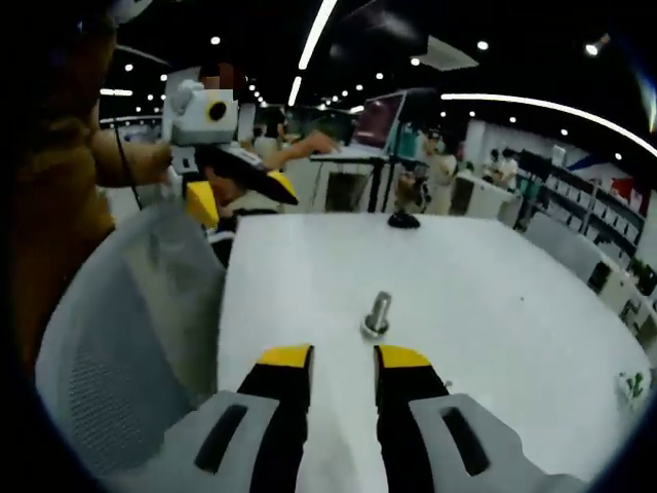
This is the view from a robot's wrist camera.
The camera's distance to the large bolt at pixel column 376, row 313 comes out to 26.0 centimeters.
From the lens, pixel column 431, row 203 is about 214.3 centimeters away.
The range from the camera to pixel column 459, row 141 is 374.8 centimeters.
From pixel column 419, row 312 to pixel column 340, row 107 it is 510.8 centimeters.
Relative to the camera, pixel column 340, row 107 sits at a depth of 417.8 centimeters.
From the viewpoint of this photo, pixel column 479, row 243 is 61.3 centimeters away.
